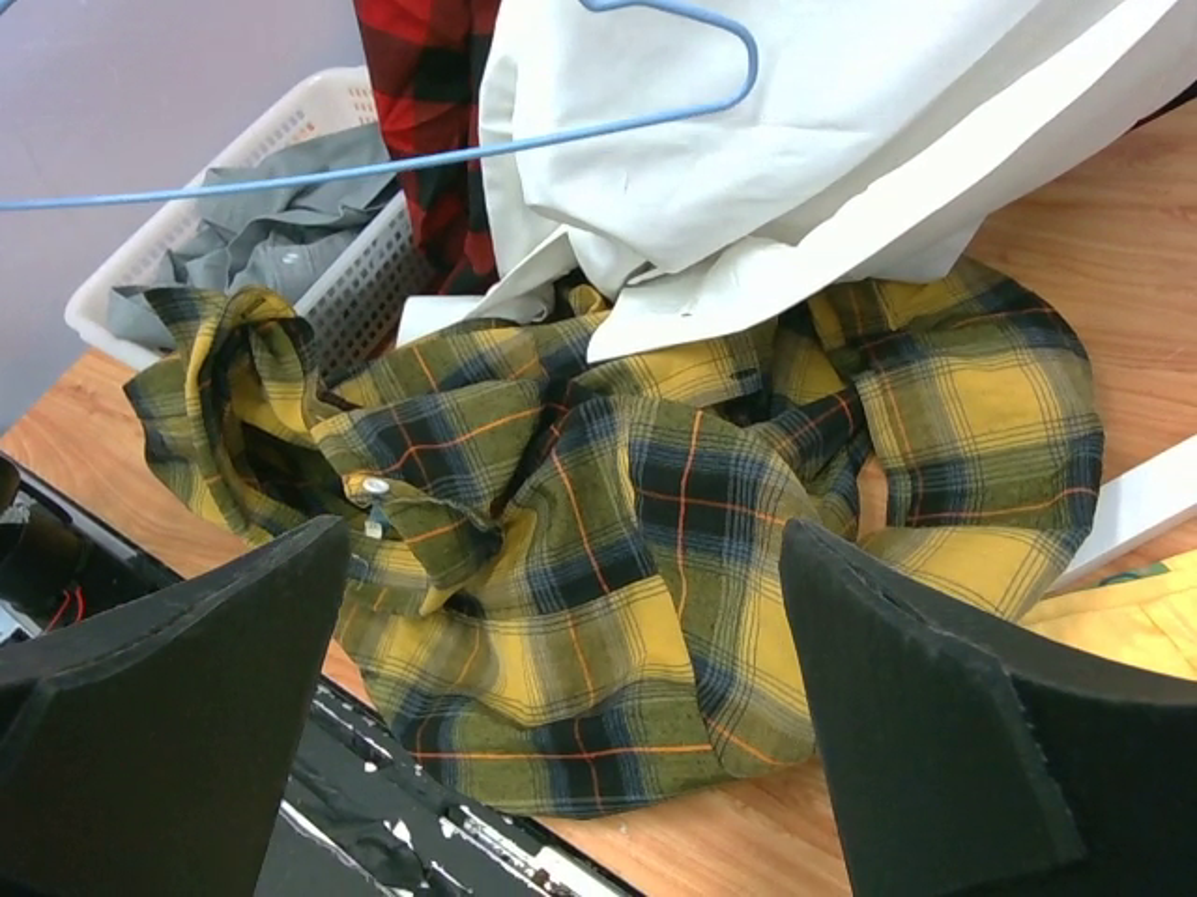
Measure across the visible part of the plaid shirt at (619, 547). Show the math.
Real size ≈ 23.3 cm
Endpoints: (613, 360), (629, 809)
Size in the image = √((629 − 613)² + (809 − 360)²) = 449 px
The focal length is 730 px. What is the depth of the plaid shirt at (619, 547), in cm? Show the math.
Distance = focal length × real size ÷ size in the image = 730 × 23.3 ÷ 449 = 37.9 cm
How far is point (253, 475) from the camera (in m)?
0.453
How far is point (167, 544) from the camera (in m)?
0.569
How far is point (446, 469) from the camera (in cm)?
37.4
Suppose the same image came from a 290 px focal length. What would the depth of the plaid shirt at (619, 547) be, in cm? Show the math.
Distance = focal length × real size ÷ size in the image = 290 × 23.3 ÷ 449 = 15.0 cm
